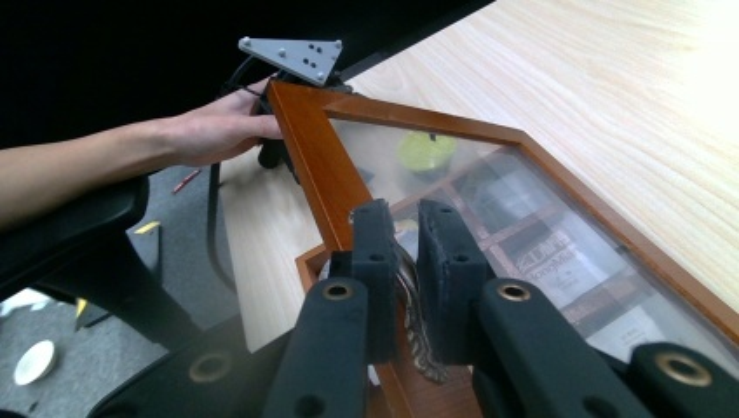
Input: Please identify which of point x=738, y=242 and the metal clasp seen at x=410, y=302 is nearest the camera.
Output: The metal clasp seen at x=410, y=302.
